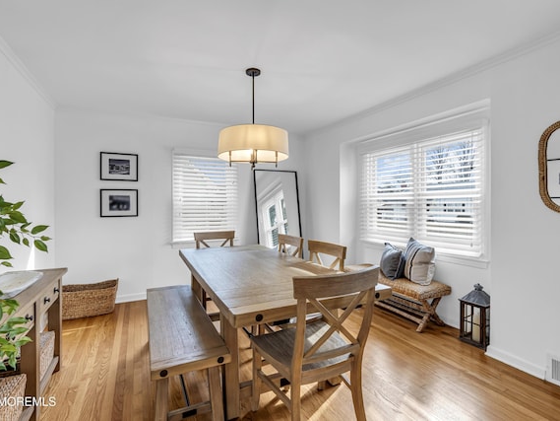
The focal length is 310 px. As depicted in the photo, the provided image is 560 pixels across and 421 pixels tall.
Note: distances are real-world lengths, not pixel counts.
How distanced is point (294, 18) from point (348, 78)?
105cm

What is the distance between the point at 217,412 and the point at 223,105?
9.80 feet

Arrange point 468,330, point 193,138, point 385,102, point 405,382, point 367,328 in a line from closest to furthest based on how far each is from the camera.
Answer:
point 367,328, point 405,382, point 468,330, point 385,102, point 193,138

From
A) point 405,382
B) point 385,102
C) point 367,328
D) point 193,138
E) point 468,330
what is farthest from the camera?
point 193,138

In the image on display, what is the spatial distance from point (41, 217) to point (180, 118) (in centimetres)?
198

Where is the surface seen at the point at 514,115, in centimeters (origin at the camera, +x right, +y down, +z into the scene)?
(183, -74, 245)

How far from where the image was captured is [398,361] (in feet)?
8.26

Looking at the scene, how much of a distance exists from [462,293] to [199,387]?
263 centimetres

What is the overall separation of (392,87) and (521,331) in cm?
237

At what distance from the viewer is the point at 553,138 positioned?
2.22 m

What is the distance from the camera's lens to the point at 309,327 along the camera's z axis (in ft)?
6.57

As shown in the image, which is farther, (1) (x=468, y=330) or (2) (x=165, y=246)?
(2) (x=165, y=246)

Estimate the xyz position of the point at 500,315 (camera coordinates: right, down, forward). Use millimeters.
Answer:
(1805, 864, 2558)

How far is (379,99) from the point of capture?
339 cm

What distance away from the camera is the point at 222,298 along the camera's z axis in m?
1.62

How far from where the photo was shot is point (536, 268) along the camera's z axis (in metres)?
2.33

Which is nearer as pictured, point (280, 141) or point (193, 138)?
point (280, 141)

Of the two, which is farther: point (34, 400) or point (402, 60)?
point (402, 60)

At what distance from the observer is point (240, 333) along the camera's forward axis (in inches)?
121

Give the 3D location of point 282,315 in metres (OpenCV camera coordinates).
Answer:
(0.01, 0.51, 1.49)

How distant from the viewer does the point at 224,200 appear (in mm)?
4450

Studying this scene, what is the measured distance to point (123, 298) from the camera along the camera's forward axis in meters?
3.84

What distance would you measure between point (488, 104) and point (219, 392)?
3.10m
